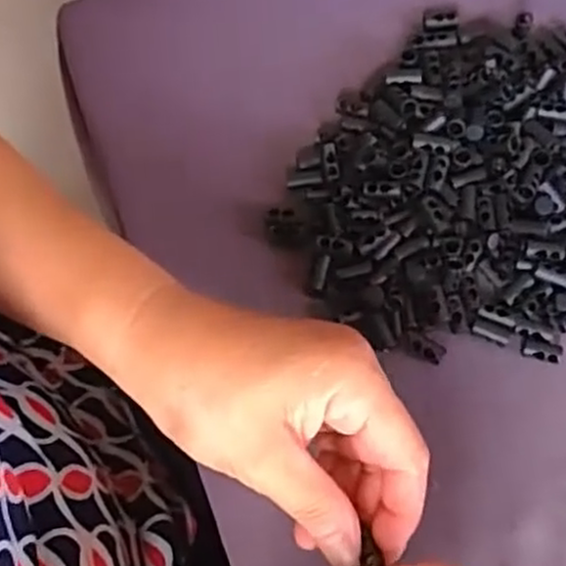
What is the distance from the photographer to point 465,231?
367mm

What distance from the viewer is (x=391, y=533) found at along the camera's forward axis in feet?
0.912

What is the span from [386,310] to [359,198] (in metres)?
0.058

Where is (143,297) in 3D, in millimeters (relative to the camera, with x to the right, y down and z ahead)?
(-51, 6, 284)

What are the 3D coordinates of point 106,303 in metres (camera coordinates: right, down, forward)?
(-0.064, 0.008, 0.280)

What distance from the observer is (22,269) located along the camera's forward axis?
29.1cm

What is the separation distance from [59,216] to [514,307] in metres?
0.207

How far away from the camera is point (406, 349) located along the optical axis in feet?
1.156

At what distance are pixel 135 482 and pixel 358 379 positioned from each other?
7.74 inches

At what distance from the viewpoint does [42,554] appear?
0.310 metres

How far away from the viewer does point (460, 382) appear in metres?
0.346

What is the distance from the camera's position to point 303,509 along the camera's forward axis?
27.4cm

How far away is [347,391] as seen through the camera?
0.264 m

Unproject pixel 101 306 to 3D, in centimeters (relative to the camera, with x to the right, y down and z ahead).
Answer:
(-6.5, 0.9, 27.9)

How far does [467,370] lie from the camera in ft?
1.140
